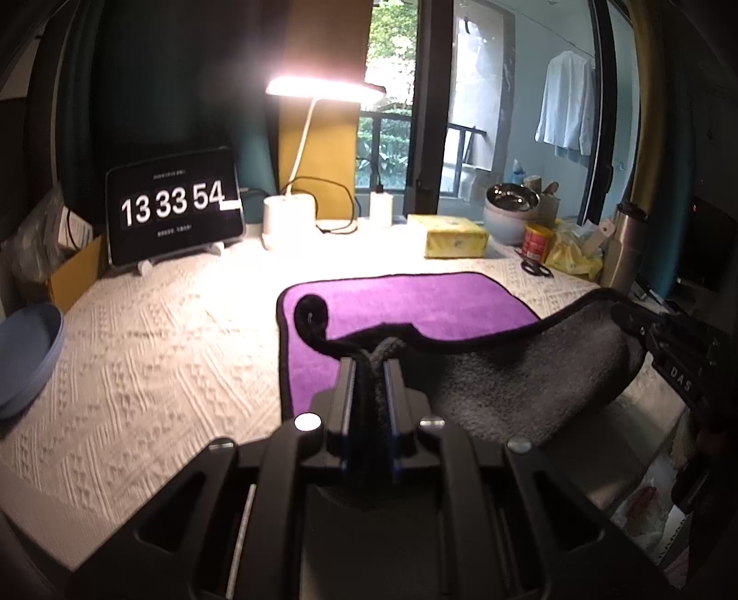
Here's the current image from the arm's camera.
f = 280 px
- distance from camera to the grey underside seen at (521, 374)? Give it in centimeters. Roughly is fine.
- 15 centimeters
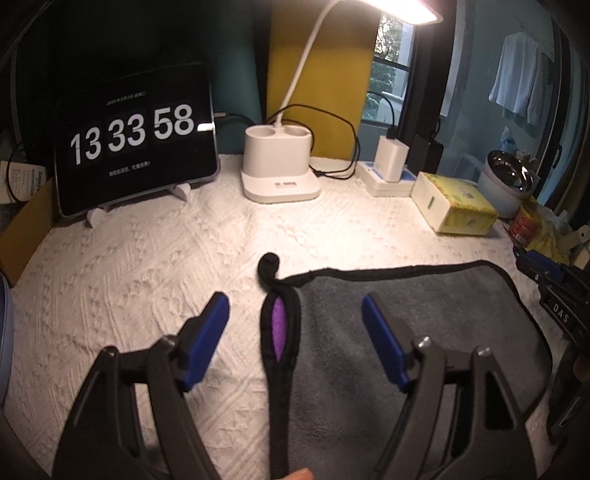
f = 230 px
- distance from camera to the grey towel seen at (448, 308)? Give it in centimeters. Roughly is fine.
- 16 centimeters
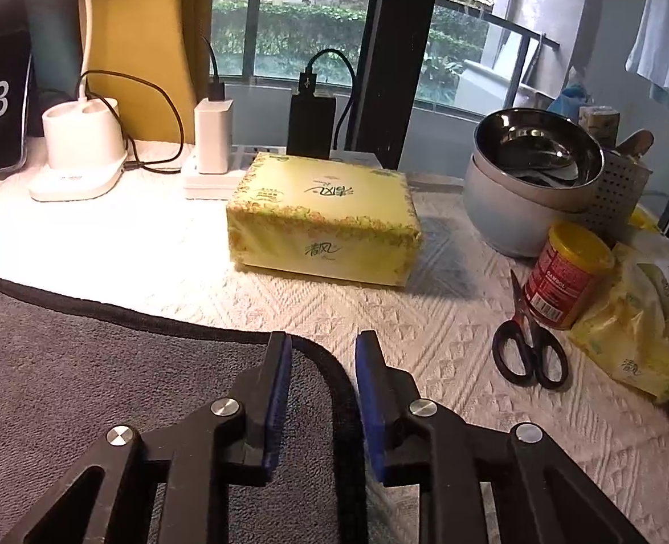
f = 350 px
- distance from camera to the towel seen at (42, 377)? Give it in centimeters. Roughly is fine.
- 13 centimeters
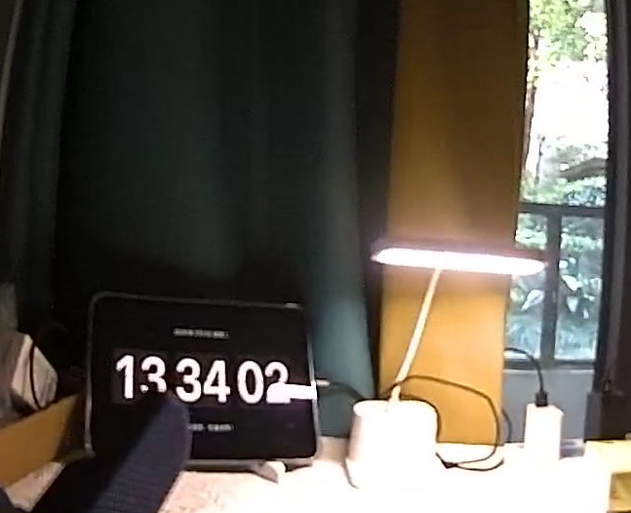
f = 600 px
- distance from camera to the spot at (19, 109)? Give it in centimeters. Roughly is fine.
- 63 centimeters
